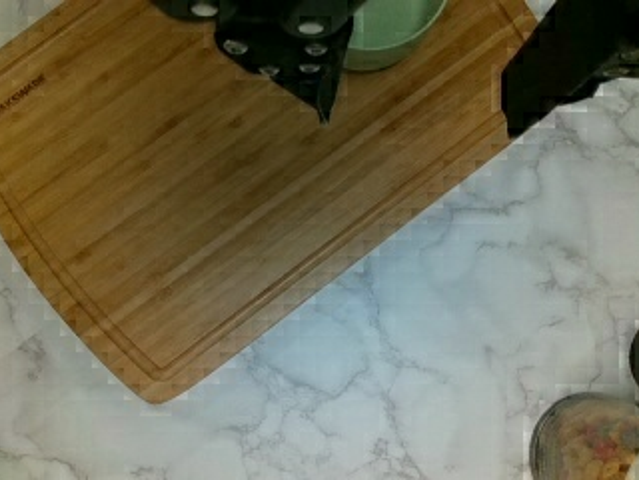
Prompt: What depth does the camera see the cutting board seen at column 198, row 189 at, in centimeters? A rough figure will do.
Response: 45 cm.

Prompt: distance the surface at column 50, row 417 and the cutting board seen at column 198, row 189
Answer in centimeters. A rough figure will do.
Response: 20 cm.

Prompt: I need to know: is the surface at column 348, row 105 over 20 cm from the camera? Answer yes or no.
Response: Yes.

